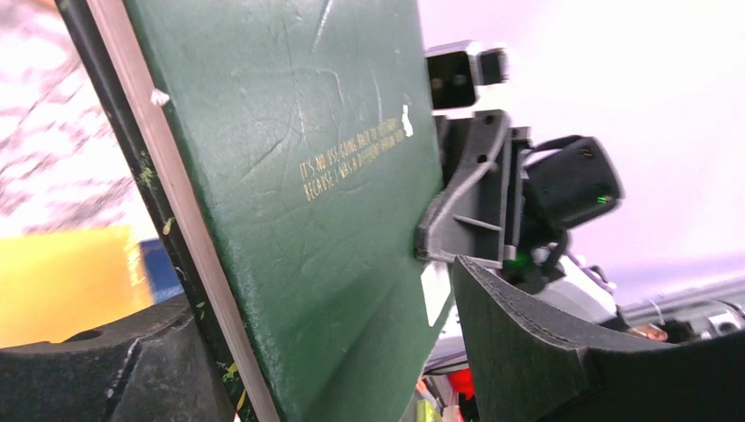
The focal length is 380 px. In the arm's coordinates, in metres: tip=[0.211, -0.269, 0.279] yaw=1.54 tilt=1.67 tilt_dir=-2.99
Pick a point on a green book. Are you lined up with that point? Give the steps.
Green book: at (275, 87)
Spot straight below the gripper: (357, 263)
Offset right in the picture: about -0.073 m
Offset up in the picture: about -0.007 m, ignoring height (the point only appears above the landing spot because of the viewpoint)
Picture right, in the arm's axes = (cos(yaw), sin(yaw)) = (cos(1.54), sin(1.54)) = (0.031, 1.000)
Picture up, in the arm's axes = (-sin(yaw), cos(yaw)) = (-1.000, 0.031)
Move = offset right * picture right + offset up * picture up = -0.073 * (0.031, 1.000) + (-0.007) * (-1.000, 0.031) = (0.005, -0.073) m
New position = tip + move = (0.211, -0.269) + (0.005, -0.073) = (0.216, -0.342) m
Distance to move = sqrt(0.005^2 + (-0.073)^2) = 0.073 m
Lined up (within 0.02 m)? 0.073 >= 0.02, so no
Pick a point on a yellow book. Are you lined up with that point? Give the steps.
Yellow book: at (73, 280)
Spot straight below the gripper: (357, 263)
Offset right in the picture: about -0.019 m
Offset up in the picture: about 0.065 m, ignoring height (the point only appears below the landing spot because of the viewpoint)
Picture right, in the arm's axes = (cos(yaw), sin(yaw)) = (cos(1.54), sin(1.54)) = (0.031, 1.000)
Picture up, in the arm's axes = (-sin(yaw), cos(yaw)) = (-1.000, 0.031)
Move = offset right * picture right + offset up * picture up = -0.019 * (0.031, 1.000) + 0.065 * (-1.000, 0.031) = (-0.066, -0.017) m
New position = tip + move = (0.211, -0.269) + (-0.066, -0.017) = (0.145, -0.286) m
Distance to move = sqrt((-0.066)^2 + (-0.017)^2) = 0.068 m
Lined up (within 0.02 m)? 0.068 >= 0.02, so no
